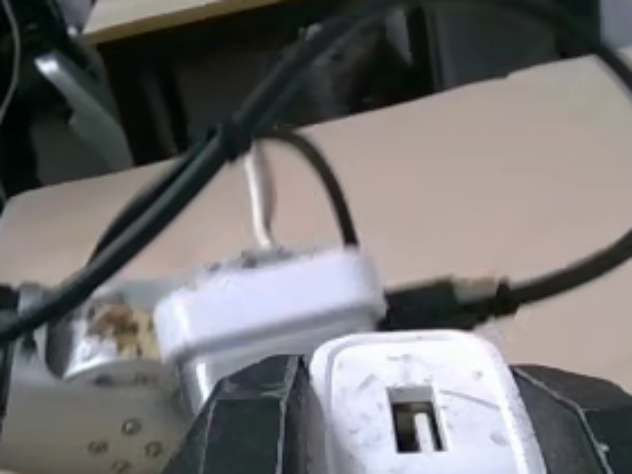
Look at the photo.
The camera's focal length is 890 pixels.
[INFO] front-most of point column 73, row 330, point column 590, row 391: Point column 590, row 391.
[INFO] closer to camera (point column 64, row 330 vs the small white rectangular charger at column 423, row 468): The small white rectangular charger at column 423, row 468.
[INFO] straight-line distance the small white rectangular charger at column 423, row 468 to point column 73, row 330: 20.5 centimetres.
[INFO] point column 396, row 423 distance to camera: 8.7 centimetres.
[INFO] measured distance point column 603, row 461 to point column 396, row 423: 2.4 centimetres.
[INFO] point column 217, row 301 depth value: 17.9 centimetres.
